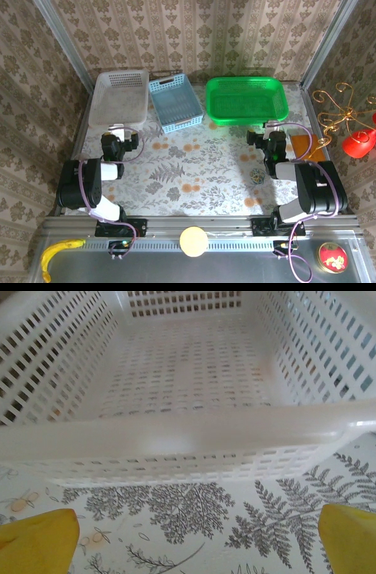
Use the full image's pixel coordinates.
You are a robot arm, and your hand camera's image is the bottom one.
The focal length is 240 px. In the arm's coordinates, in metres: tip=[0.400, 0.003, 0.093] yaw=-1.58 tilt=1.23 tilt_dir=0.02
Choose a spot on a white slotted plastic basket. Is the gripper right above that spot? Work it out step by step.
White slotted plastic basket: pixel (178, 431)
Going straight down, the gripper lands at: (209, 572)
Offset right in the picture ≈ -0.004 m
Offset up in the picture ≈ 0.023 m
Picture right, in the arm's axes = (cos(yaw), sin(yaw)) = (cos(-1.58), sin(-1.58)) = (-0.009, -1.000)
Picture up, in the arm's axes = (-sin(yaw), cos(yaw)) = (1.000, -0.009)
Move = offset right · picture right + offset up · picture up = -0.004 · (-0.009, -1.000) + 0.023 · (1.000, -0.009) = (0.023, 0.004) m
Goal = tip + move = (0.400, 0.003) + (0.023, 0.004) = (0.423, 0.007) m
Distance to move = √(0.023² + 0.004²) = 0.023 m
Lined up (within 0.02 m)? 0.023 ≥ 0.02, so no
